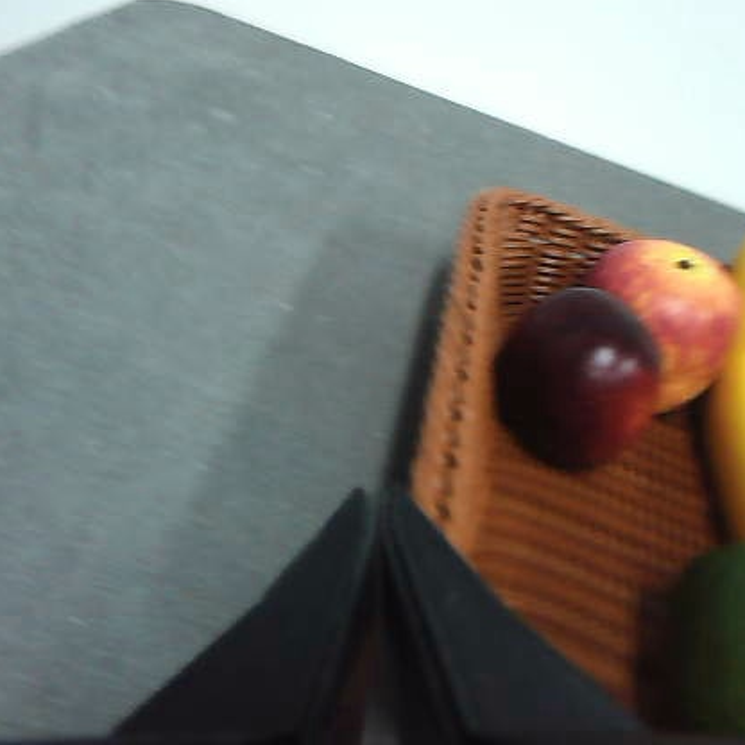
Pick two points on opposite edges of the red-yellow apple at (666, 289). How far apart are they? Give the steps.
True size ≈ 6.9 cm
Edge pixels: (639, 239), (714, 380)
Size in pixels = √((714 - 639)² + (380 - 239)²) = 160 px
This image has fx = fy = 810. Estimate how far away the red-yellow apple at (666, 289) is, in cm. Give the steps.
Distance = focal length · true size / size in pixels = 810 · 6.9 / 160 = 34.9 cm
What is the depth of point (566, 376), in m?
0.298
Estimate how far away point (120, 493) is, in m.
0.254
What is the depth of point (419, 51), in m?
0.684
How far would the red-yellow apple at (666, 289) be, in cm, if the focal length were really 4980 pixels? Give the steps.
Distance = focal length · true size / size in pixels = 4980 · 6.9 / 160 = 214.8 cm
